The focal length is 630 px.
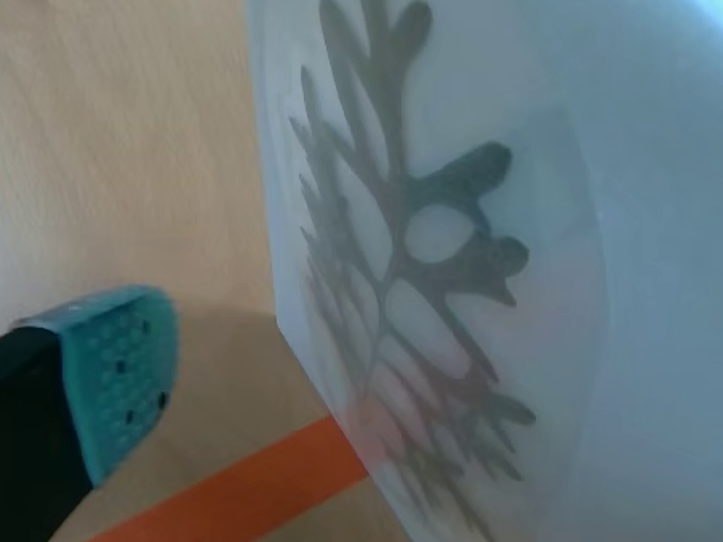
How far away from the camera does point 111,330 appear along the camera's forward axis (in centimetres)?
11.0

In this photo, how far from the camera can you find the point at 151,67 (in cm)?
25.4

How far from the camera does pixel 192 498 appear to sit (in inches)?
6.69

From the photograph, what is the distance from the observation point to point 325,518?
6.57 inches

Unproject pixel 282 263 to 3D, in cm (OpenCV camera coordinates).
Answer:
(-2.0, -0.2, 16.0)

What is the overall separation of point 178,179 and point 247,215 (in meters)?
0.029

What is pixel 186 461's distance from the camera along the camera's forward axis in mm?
175

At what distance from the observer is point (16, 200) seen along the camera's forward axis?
22.0 cm

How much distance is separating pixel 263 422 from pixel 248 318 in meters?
0.034

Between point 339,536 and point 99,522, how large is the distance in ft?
0.207

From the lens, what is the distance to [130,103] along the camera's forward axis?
0.800 feet

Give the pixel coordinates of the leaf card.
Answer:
[658, 239]

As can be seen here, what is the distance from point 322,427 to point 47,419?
0.090 m

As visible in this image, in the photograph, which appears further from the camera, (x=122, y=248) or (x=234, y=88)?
(x=234, y=88)

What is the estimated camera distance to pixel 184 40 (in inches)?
10.31

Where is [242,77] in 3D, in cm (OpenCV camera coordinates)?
(-4.6, -7.5, 25.2)

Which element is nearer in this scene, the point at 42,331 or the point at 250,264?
the point at 42,331

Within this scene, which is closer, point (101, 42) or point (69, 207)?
point (69, 207)
